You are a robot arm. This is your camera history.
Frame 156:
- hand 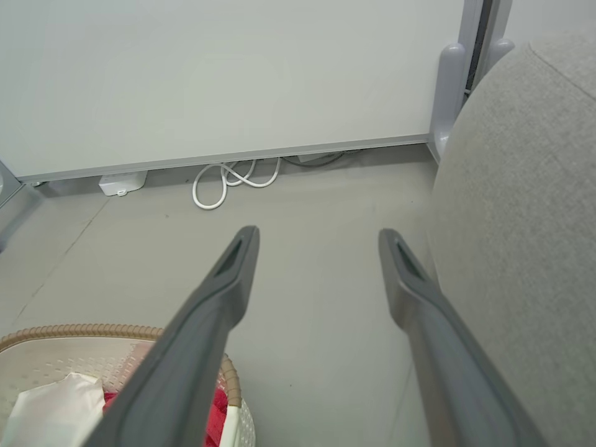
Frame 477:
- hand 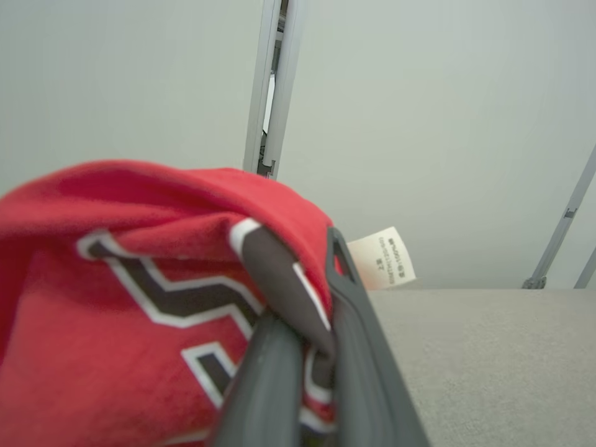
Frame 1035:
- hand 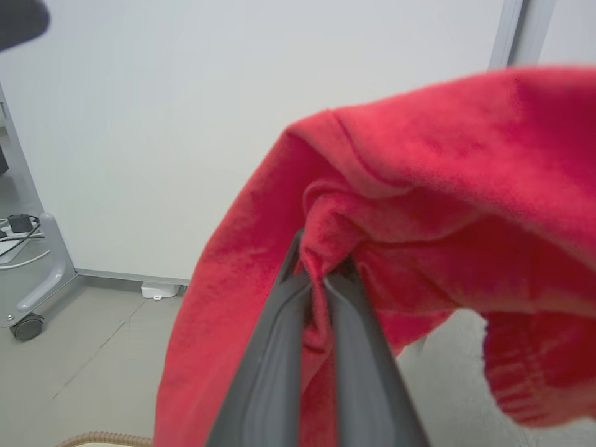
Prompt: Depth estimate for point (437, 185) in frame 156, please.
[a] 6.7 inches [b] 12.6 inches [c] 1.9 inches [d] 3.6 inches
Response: b

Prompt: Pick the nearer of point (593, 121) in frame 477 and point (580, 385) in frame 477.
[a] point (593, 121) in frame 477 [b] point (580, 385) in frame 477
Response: b

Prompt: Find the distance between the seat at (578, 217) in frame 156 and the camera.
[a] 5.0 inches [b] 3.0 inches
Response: a

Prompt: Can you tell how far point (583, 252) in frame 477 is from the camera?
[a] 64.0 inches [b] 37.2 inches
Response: b

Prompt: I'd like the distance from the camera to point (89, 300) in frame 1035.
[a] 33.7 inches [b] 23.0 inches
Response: a

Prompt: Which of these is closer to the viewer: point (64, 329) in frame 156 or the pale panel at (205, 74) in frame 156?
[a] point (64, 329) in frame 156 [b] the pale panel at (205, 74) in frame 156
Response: a

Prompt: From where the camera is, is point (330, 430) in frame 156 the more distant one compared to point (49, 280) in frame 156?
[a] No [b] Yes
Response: a

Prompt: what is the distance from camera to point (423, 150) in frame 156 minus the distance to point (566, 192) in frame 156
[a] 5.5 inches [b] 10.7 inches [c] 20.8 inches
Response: c

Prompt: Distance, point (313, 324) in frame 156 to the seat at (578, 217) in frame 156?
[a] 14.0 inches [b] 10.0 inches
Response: a

